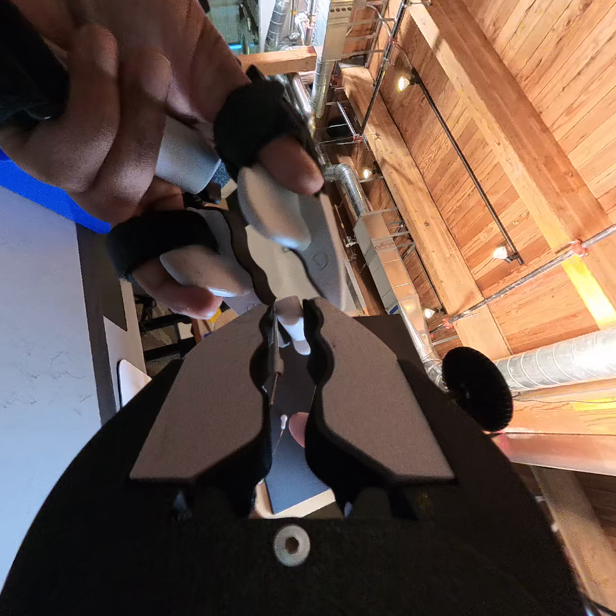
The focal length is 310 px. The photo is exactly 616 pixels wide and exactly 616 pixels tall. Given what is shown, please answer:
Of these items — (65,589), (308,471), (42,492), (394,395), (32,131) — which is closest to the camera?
(65,589)

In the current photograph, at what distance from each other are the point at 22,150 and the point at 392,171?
418.6 centimetres

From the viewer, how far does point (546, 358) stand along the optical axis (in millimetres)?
1959

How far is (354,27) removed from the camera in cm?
401.6

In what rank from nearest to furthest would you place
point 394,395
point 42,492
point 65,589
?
point 65,589 < point 394,395 < point 42,492

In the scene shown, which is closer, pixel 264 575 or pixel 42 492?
pixel 264 575

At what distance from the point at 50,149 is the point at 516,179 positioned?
2.917m

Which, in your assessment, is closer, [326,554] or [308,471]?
[326,554]

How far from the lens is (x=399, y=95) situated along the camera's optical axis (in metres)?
3.989

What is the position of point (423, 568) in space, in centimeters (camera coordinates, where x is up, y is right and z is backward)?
(-3.9, 1.7, -4.5)

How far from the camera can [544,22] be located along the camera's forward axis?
7.836 feet

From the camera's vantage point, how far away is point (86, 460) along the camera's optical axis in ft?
0.203

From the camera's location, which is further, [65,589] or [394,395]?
[394,395]

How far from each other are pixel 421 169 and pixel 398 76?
1117mm

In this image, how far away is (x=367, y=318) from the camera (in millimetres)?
698

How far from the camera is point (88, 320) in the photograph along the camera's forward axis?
0.381 metres

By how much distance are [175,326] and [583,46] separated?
482.8 centimetres

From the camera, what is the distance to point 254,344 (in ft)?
0.327

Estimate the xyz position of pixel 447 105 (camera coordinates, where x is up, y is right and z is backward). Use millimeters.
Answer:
(2004, 1382, -3337)

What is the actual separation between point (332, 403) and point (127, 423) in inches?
1.98

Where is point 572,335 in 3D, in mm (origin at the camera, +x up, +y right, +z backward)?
(-236, 2118, -2616)

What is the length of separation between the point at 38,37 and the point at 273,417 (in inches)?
17.87

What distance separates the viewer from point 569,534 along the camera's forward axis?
262.7cm
